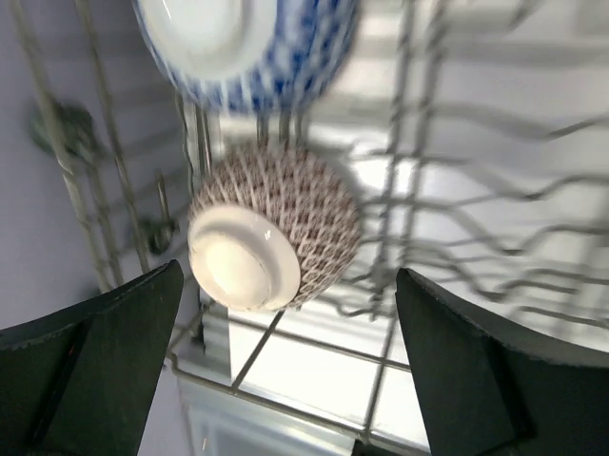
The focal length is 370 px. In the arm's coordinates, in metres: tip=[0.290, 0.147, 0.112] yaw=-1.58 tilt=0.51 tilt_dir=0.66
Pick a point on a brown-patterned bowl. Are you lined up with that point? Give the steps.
Brown-patterned bowl: at (273, 214)
Spot straight below the gripper: (339, 201)
Offset right in the image ≈ -0.027 m
Offset up in the image ≈ 0.002 m
Image right, in the arm's axes = (cos(yaw), sin(yaw)) = (cos(-1.58), sin(-1.58)) = (-0.009, -1.000)
Image up, in the arm's axes = (-sin(yaw), cos(yaw)) = (1.000, -0.009)
Move = offset right × image right + offset up × image up = -0.027 × (-0.009, -1.000) + 0.002 × (1.000, -0.009) = (0.002, 0.027) m
Goal = tip + move = (0.290, 0.147) + (0.002, 0.027) = (0.292, 0.174) m
Distance to move = √(0.002² + 0.027²) = 0.027 m
Lined up (within 0.02 m)? 0.027 ≥ 0.02, so no
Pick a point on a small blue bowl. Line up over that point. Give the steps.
Small blue bowl: at (282, 49)
Spot straight below the gripper: (339, 201)
Offset right in the image ≈ -0.024 m
Offset up in the image ≈ 0.080 m
Image right, in the arm's axes = (cos(yaw), sin(yaw)) = (cos(-1.58), sin(-1.58)) = (-0.009, -1.000)
Image up, in the arm's axes = (-sin(yaw), cos(yaw)) = (1.000, -0.009)
Move = offset right × image right + offset up × image up = -0.024 × (-0.009, -1.000) + 0.080 × (1.000, -0.009) = (0.080, 0.023) m
Goal = tip + move = (0.290, 0.147) + (0.080, 0.023) = (0.370, 0.170) m
Distance to move = √(0.080² + 0.023²) = 0.083 m
Lined up to begin with (within 0.02 m)? 0.083 ≥ 0.02, so no
